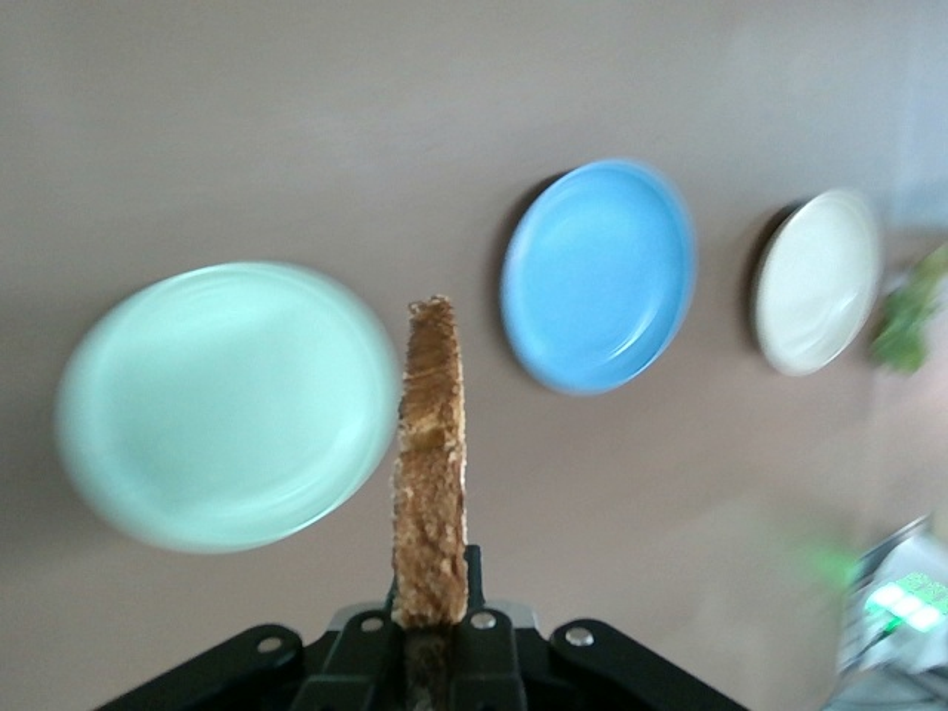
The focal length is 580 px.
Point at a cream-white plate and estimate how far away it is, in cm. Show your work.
Pixel: (821, 265)
Edges: (800, 374), (834, 189)
Size in the image = √((834 − 800)² + (374 − 189)²) = 188 px
Actual size ≈ 20.9 cm
Distance from the camera = focal length × actual size / size in the image = 580 × 20.9 / 188 = 64.5 cm
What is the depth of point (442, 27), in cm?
41.4
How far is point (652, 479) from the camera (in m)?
0.626
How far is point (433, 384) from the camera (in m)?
0.138
